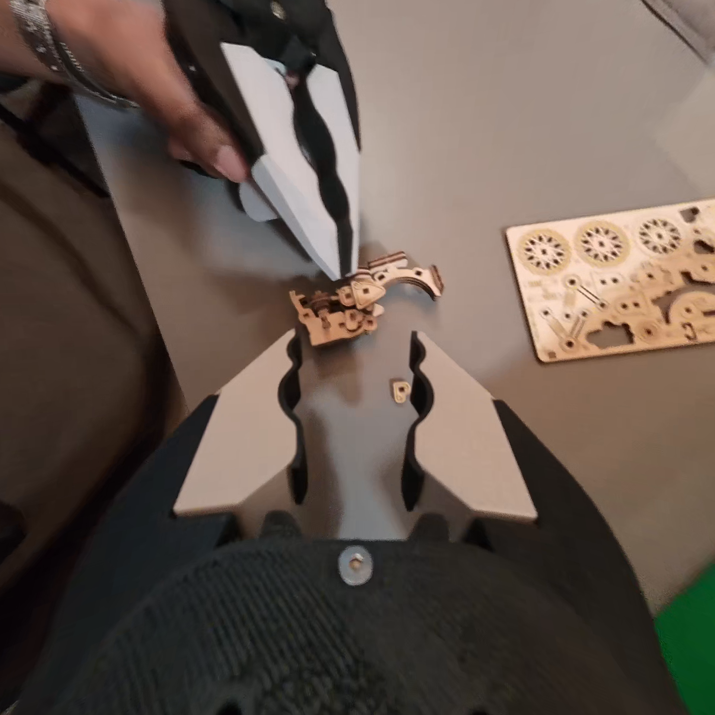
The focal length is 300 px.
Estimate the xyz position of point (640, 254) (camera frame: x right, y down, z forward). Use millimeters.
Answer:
(179, -65, 190)

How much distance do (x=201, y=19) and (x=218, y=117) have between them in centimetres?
3.5

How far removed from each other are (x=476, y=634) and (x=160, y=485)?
6.6 cm

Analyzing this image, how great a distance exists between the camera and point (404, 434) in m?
0.177

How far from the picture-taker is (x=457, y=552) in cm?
5.2

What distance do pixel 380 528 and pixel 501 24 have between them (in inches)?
14.97

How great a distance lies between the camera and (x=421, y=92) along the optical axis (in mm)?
228

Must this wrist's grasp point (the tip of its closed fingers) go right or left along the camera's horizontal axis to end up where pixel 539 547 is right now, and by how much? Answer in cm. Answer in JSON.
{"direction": "right", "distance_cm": 3.4}

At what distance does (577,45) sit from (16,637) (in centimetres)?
57.1

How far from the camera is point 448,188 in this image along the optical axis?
0.210m

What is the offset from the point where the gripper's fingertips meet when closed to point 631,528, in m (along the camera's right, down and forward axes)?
(0.146, 0.105, 0.007)

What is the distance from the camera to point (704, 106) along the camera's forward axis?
212 mm

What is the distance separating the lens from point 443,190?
0.689 feet

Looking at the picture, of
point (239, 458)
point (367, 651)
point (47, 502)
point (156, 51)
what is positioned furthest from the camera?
point (47, 502)

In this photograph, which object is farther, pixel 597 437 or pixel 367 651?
pixel 597 437

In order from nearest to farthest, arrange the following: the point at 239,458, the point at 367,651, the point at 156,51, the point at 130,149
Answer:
the point at 367,651, the point at 239,458, the point at 156,51, the point at 130,149

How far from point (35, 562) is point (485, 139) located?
397 mm

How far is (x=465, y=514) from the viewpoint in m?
0.063

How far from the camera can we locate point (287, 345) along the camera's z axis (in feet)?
0.382

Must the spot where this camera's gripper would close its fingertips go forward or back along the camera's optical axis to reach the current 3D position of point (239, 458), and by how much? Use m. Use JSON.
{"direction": "back", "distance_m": 0.081}

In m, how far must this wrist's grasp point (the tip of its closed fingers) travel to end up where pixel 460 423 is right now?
0.082

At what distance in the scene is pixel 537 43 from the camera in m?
0.232

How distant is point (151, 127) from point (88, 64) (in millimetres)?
63

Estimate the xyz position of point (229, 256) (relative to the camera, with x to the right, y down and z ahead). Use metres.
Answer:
(-0.089, -0.070, 0.208)

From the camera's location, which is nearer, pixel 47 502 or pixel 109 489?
pixel 47 502

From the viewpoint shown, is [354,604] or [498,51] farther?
[498,51]

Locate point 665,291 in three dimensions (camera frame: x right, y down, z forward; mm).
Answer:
(189, -40, 184)
